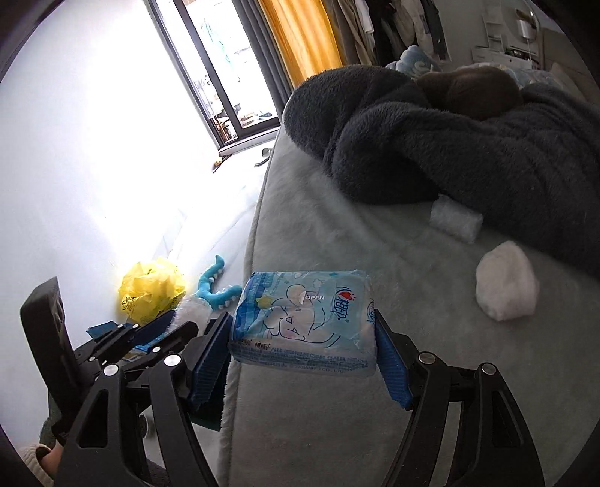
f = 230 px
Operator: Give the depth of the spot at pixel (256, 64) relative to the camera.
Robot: 1.545 m
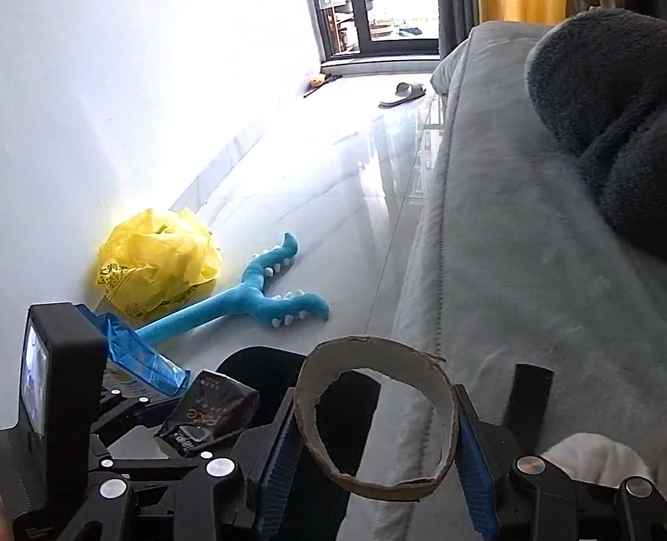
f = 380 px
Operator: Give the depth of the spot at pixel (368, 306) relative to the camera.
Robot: 0.796 m
